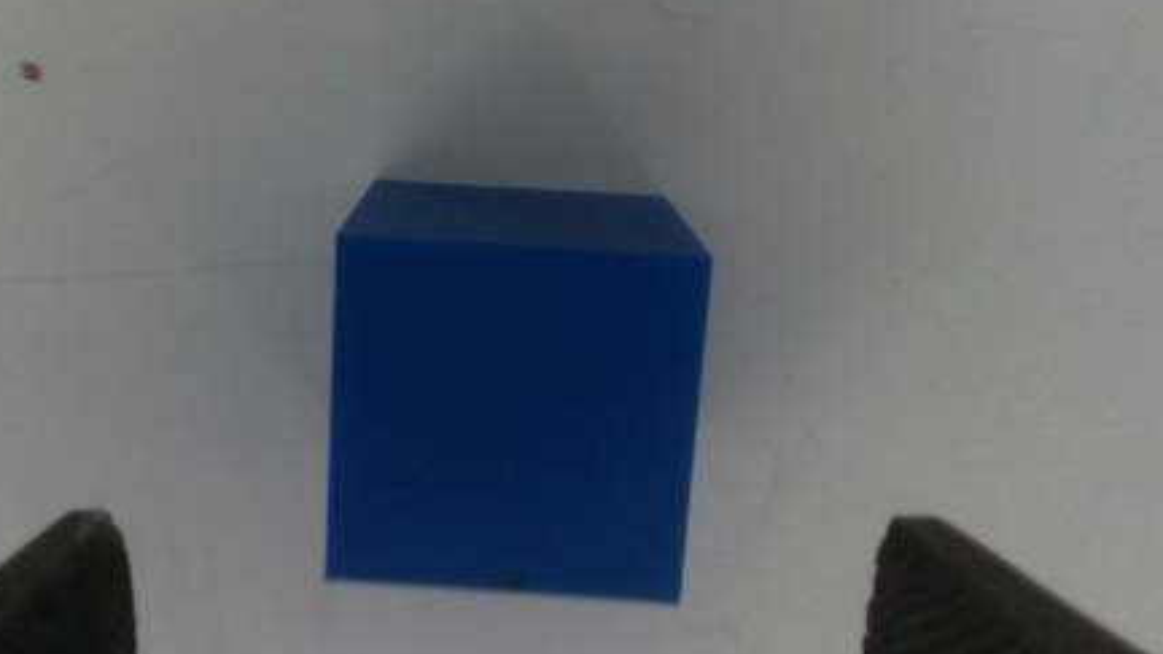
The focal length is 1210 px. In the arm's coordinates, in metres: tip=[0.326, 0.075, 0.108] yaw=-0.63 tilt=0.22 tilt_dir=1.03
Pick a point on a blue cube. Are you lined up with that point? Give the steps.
Blue cube: pixel (520, 318)
Going straight down, the gripper lands at: (482, 479)
Error right in the image ≈ 0.005 m
Error up in the image ≈ 0.022 m
Image right, in the arm's axes = (cos(yaw), sin(yaw)) = (cos(-0.63), sin(-0.63)) = (0.808, -0.589)
Image up, in the arm's axes = (-sin(yaw), cos(yaw)) = (0.589, 0.808)
Move = error right × image right + error up × image up = 0.005 × (0.808, -0.589) + 0.022 × (0.589, 0.808) = (0.017, 0.015) m
Goal = tip + move = (0.326, 0.075) + (0.017, 0.015) = (0.343, 0.090) m
Distance to move = √(0.017² + 0.015²) = 0.023 m
Lined up (within 0.02 m)? 0.023 ≥ 0.02, so no
